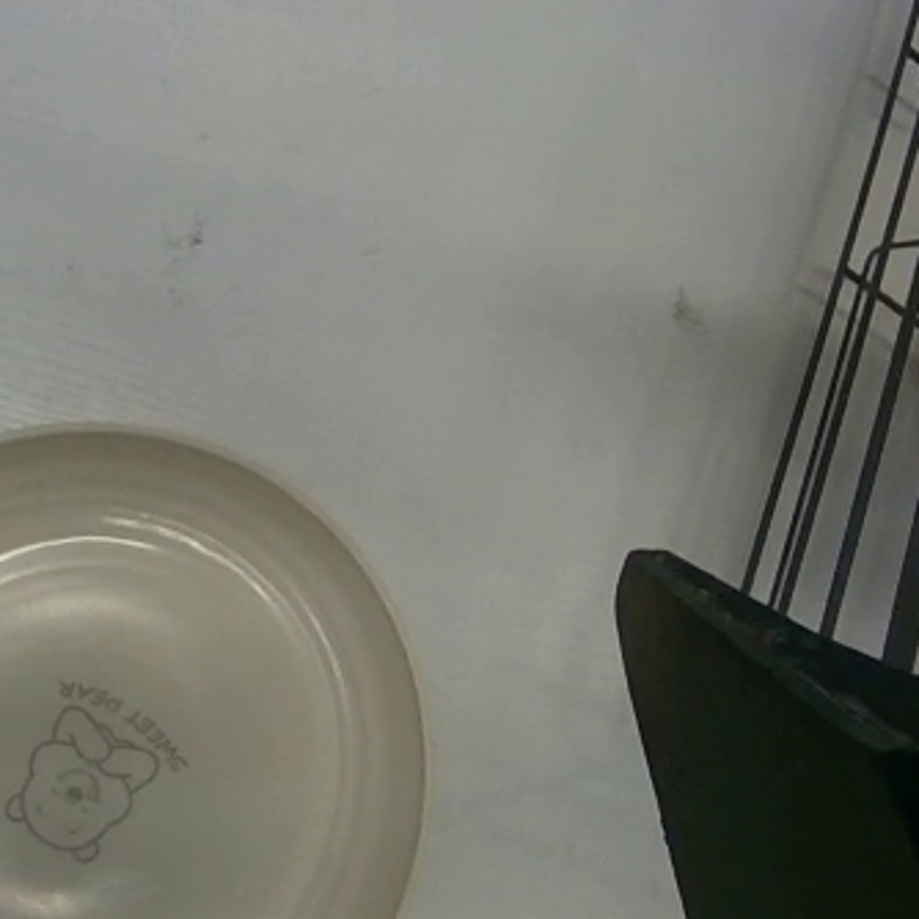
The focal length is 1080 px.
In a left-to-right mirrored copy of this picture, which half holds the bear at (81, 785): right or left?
Right
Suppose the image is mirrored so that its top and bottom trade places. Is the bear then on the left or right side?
Left
